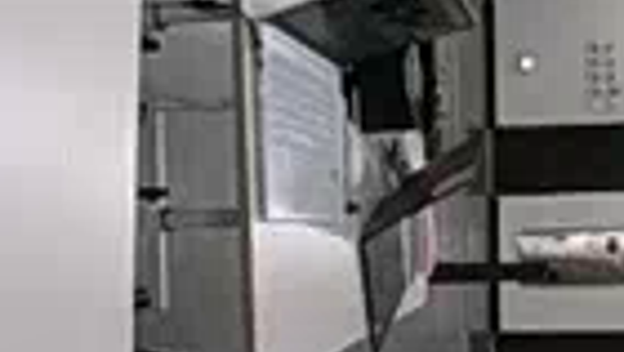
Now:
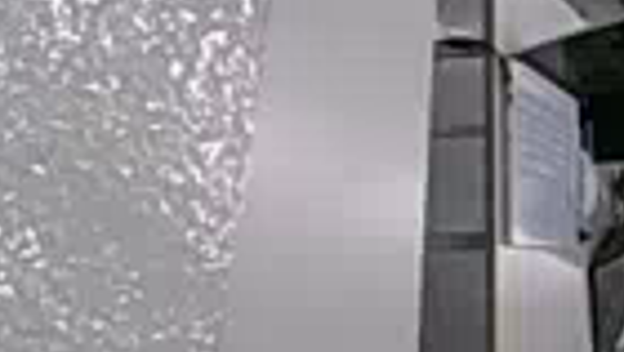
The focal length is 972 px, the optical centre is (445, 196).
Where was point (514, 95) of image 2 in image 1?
[266, 61]
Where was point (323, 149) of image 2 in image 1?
out of view
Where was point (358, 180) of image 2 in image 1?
[38, 147]
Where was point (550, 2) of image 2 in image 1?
out of view
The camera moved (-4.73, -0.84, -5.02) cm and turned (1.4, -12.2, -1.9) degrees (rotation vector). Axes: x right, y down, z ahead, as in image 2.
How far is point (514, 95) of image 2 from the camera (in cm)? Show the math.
Same point in image 1: (266, 61)
Lens distortion: small
Corrected for the turn = (266, 61) rotated by (-1.4, 12.2, 1.9) degrees = (479, 85)
Parallax in x = 479 - 514 = -35 px
Pixels from centre = 479 - 445 = 34 px
Depth = (focal length × move right - pixels from centre × move ahead) / parallax = (972 × (-4.73) - 34 × (-5.02)) / (-35) = (-4597.56 - (-170.68)) / (-35) = -4426.88 / (-35) = 126.5 cm
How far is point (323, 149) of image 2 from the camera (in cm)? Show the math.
Same point in image 1: out of view, so can't triangulate
Depth by eye ≈ 54.3 cm
